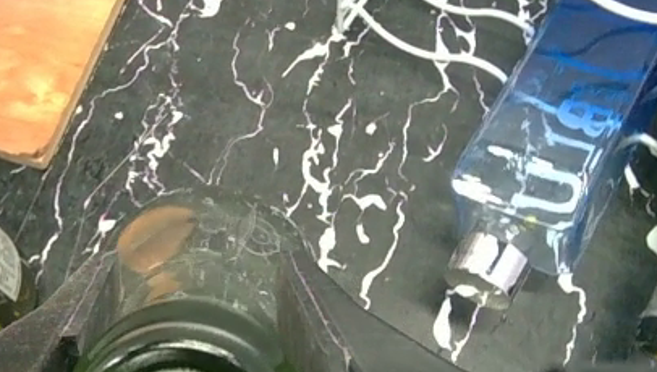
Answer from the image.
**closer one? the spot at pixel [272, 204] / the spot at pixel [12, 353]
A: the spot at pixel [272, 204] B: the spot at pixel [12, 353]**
B: the spot at pixel [12, 353]

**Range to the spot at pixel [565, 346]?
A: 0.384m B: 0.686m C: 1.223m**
A: 0.384m

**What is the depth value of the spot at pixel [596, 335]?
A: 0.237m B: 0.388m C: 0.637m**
B: 0.388m

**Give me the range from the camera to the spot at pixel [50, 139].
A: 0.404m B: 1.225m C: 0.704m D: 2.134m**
A: 0.404m

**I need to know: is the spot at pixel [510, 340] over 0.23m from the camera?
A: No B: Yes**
B: Yes

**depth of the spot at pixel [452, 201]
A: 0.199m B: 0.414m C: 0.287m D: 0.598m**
B: 0.414m

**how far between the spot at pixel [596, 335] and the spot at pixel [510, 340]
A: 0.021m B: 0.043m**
B: 0.043m

